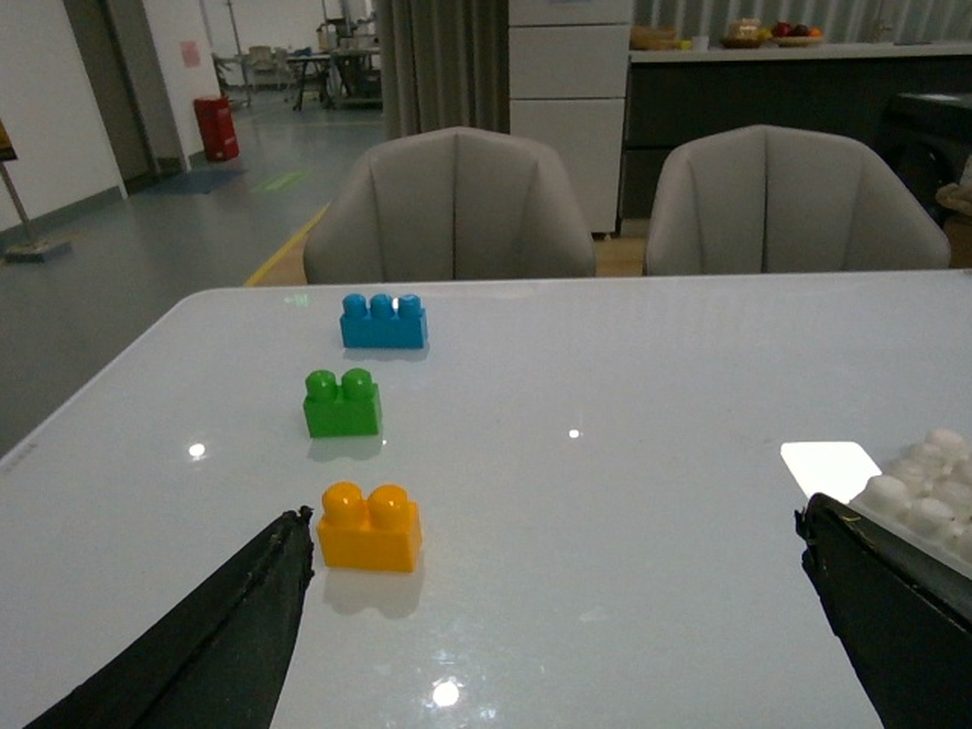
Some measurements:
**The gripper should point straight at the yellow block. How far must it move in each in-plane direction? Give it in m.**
Shift it 0.085 m to the left and 0.217 m down.

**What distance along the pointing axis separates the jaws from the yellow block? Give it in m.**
Looks like 0.217 m.

